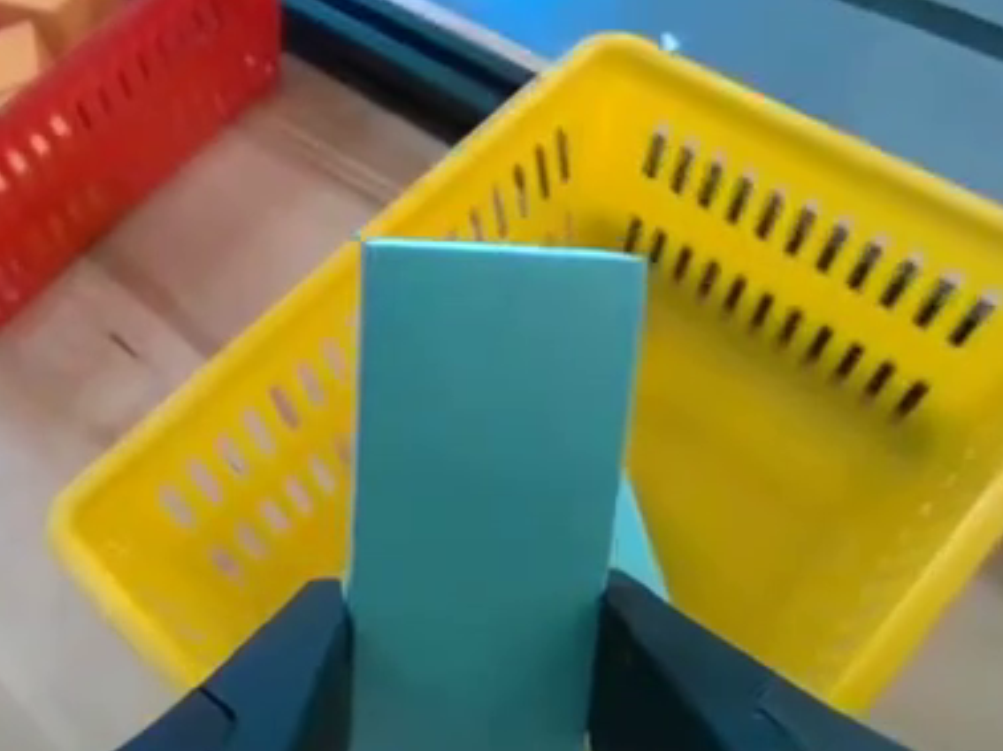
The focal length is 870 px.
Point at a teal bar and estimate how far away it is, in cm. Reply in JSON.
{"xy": [492, 505], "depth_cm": 9.1}
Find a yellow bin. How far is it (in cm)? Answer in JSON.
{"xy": [892, 409], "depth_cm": 18.5}
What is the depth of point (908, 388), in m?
0.180
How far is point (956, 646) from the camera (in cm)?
17.0
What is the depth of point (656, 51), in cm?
17.6
